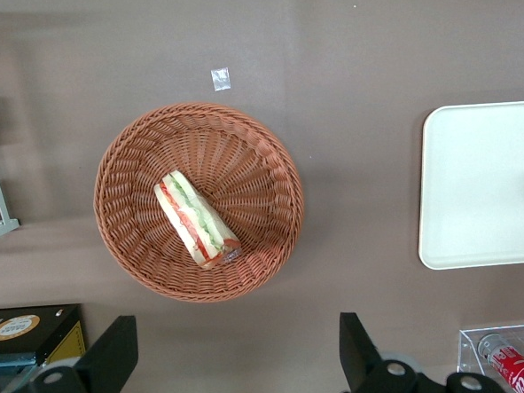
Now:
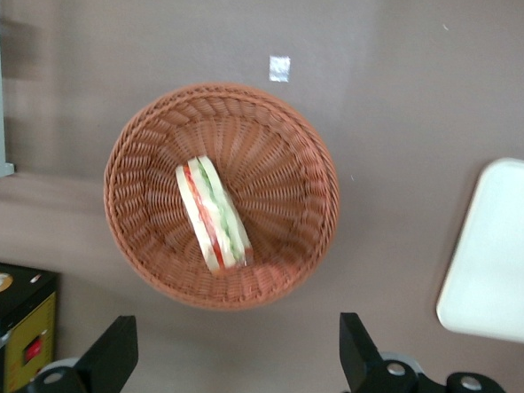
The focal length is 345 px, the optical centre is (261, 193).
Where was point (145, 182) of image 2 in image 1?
[132, 205]
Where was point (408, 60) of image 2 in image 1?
[330, 42]
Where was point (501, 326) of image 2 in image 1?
[482, 255]
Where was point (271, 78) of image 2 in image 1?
[216, 88]
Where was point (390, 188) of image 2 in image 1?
[346, 157]
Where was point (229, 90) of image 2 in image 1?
[179, 108]
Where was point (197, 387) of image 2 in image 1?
[225, 377]
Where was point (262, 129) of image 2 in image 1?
[219, 134]
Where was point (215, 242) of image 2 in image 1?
[197, 240]
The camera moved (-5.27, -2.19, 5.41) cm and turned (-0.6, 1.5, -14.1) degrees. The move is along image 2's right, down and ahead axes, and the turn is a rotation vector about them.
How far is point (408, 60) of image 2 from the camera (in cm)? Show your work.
Same point in image 1: (330, 42)
Lens distortion: small
With the camera's turn undone = (330, 42) rotated by (0.6, -1.5, 14.1) degrees = (356, 59)
Shift in x = 356 − 408 = -52 px
Pixels from centre = 356 − 261 = 95 px
Depth = (focal length × move right − pixels from centre × move ahead) ÷ shift = (345 × (-5.27) − 95 × 5.41) ÷ (-52) = (-1818.15 − 513.95) ÷ (-52) = -2332.1 ÷ (-52) = 44.8 cm
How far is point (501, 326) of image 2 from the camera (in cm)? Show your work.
Same point in image 1: (482, 255)
Lens distortion: small
With the camera's turn undone = (482, 255) rotated by (0.6, -1.5, 14.1) degrees = (448, 300)
Shift in x = 448 − 501 = -53 px
Pixels from centre = 448 − 261 = 187 px
Depth = (focal length × move right − pixels from centre × move ahead) ÷ shift = (345 × (-5.27) − 187 × 5.41) ÷ (-53) = (-1818.15 − 1011.67) ÷ (-53) = -2829.82 ÷ (-53) = 53.4 cm
